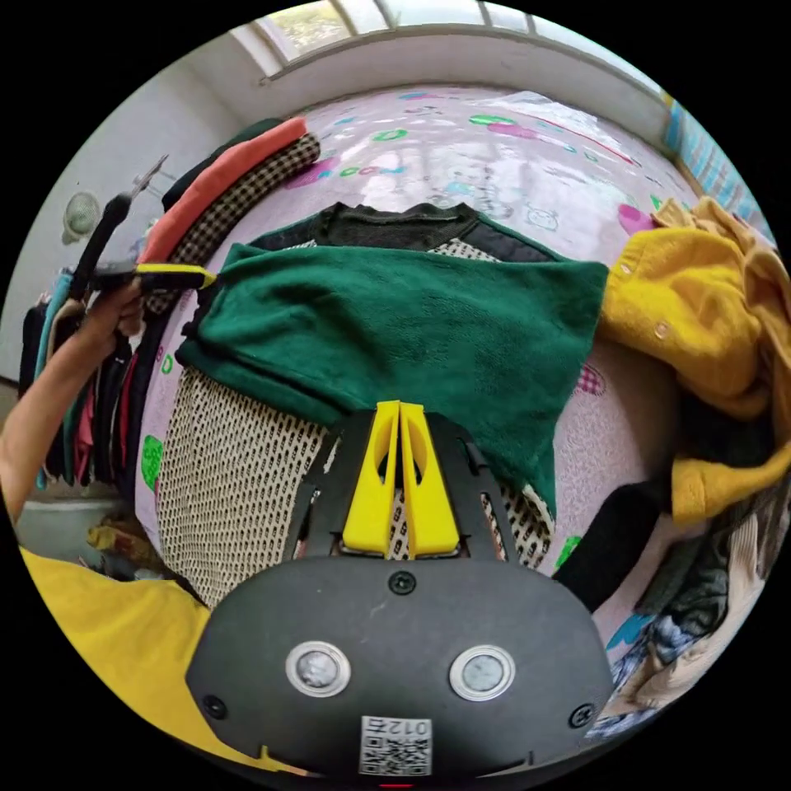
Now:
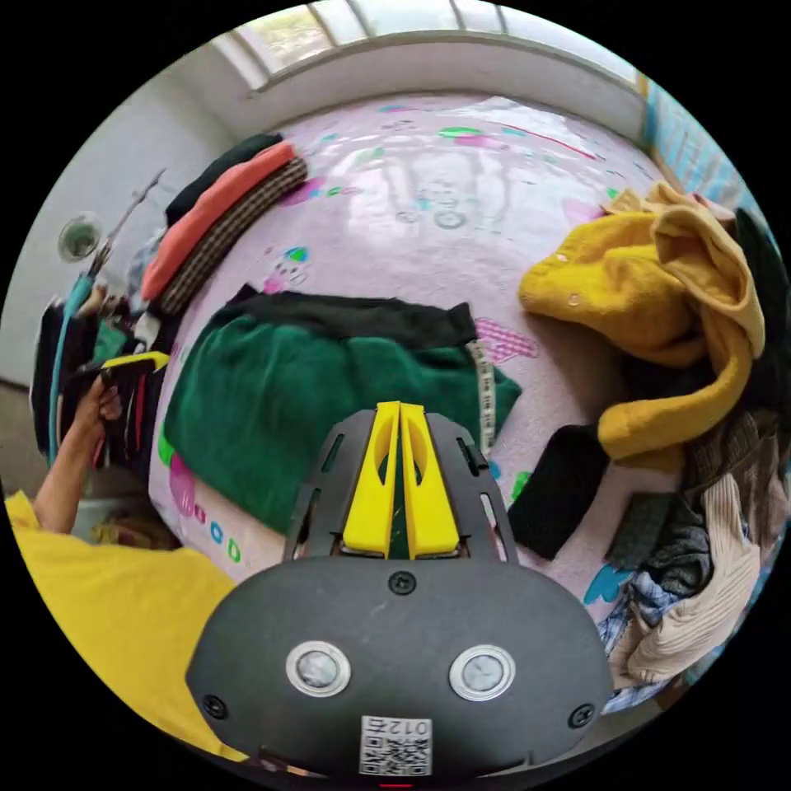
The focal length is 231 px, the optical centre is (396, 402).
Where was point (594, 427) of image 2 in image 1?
[661, 491]
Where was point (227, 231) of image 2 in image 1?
[222, 218]
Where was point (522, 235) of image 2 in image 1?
[578, 236]
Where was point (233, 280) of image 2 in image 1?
hidden
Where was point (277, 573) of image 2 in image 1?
on the gripper
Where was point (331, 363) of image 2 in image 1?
[337, 391]
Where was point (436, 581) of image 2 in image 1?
on the gripper
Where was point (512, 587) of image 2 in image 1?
on the gripper
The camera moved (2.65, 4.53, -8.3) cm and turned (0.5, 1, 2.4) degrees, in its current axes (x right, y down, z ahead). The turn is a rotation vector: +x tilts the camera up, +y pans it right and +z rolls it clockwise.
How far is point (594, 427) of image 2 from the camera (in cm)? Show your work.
In image 1: (661, 491)
Lens distortion: too large to triangulate
Estimated depth ≈ 20.0 cm
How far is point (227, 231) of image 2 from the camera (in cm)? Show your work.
In image 1: (222, 218)
Lens distortion: too large to triangulate
Estimated depth ≈ 41.9 cm
